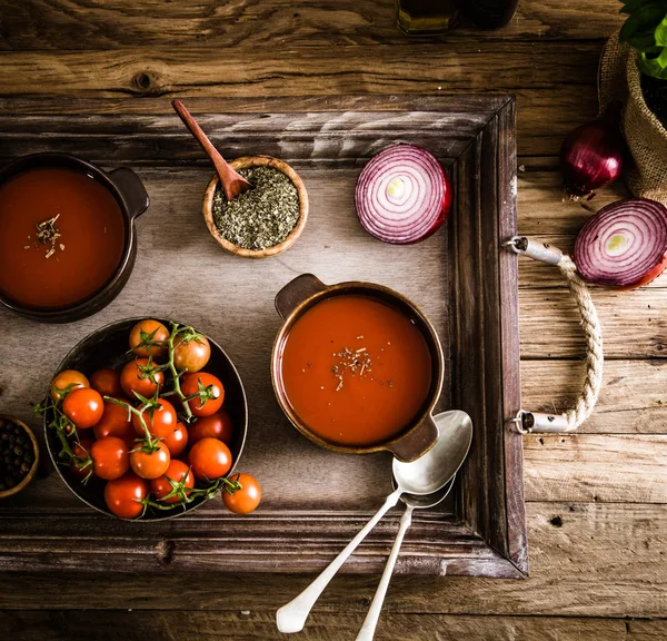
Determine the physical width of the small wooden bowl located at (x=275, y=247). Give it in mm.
about 75 millimeters
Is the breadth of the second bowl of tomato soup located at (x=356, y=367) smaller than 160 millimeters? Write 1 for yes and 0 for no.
1
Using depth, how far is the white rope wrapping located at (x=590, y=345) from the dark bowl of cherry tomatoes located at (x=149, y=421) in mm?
about 336 millimeters
